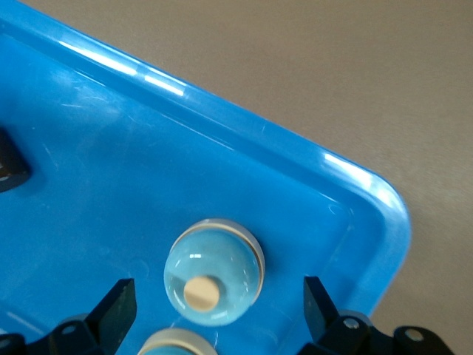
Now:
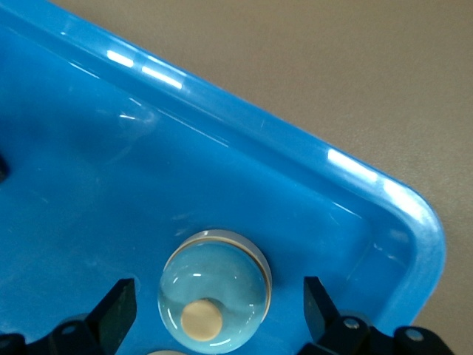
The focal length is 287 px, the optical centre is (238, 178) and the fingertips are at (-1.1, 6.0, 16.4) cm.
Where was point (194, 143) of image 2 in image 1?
[195, 143]
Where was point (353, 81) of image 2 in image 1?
[331, 84]
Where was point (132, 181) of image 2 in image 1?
[139, 177]
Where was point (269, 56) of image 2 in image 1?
[257, 64]
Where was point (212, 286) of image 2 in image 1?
[211, 266]
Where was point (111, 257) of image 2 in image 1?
[122, 245]
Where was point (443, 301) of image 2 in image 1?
[409, 274]
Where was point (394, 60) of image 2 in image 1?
[366, 64]
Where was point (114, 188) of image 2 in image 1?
[122, 184]
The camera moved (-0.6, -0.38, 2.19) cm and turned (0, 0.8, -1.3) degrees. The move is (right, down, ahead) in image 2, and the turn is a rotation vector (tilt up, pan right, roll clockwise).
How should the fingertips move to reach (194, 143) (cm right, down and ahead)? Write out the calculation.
In image 1: (195, 143)
Lens distortion: small
Without the rotation = (195, 143) rotated by (0, -0.8, 1.3) degrees = (192, 142)
Shift in x = 192 - 194 = -2 px, too small to triangulate
Estimated depth ≈ 16.7 cm
Right of the camera = (x - centre x) · depth / focal length = (194 - 238) · 16.7 / 287 = -2.6 cm
Down from the camera = (y - centre y) · depth / focal length = (143 - 178) · 16.7 / 287 = -2.0 cm
From the fingertips = (right, down, depth) - fingertips = (-2.6, -2.0, 16.7) - (-1.1, 6.0, 16.4) = (-1.5, -8.0, 0.3) cm
Would the fingertips close on that exact spot? no
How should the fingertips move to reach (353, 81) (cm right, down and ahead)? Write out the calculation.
In image 1: (331, 84)
Lens distortion: small
Without the rotation = (331, 84) rotated by (0, -0.8, 1.3) degrees = (329, 86)
Shift in x = 329 - 353 = -24 px
Pixels from centre = 329 - 238 = 91 px
Depth = (focal length · move right - pixels from centre · move ahead) / shift = (287 · (-0.6) - 91 · 2.19) / (-24) = (-172.2 - 199.29) / (-24) = -371.49 / (-24) = 15.5 cm
Right of the camera = (x - centre x) · depth / focal length = (353 - 238) · 15.5 / 287 = 6.2 cm
Down from the camera = (y - centre y) · depth / focal length = (81 - 178) · 15.5 / 287 = -5.2 cm
From the fingertips = (right, down, depth) - fingertips = (6.2, -5.2, 15.5) - (-1.1, 6.0, 16.4) = (7.3, -11.2, -0.9) cm
Would the fingertips close on that exact spot? no
